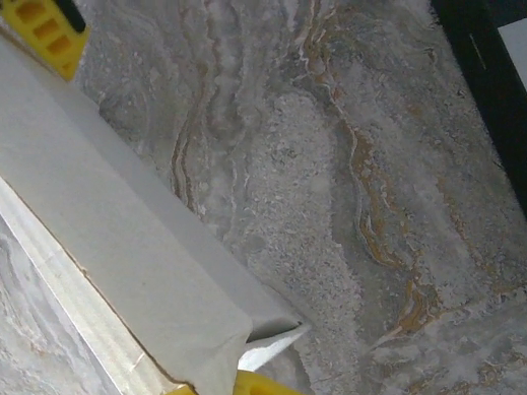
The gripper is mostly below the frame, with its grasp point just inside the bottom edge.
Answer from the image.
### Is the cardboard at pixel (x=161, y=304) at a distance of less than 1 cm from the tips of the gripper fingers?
nope

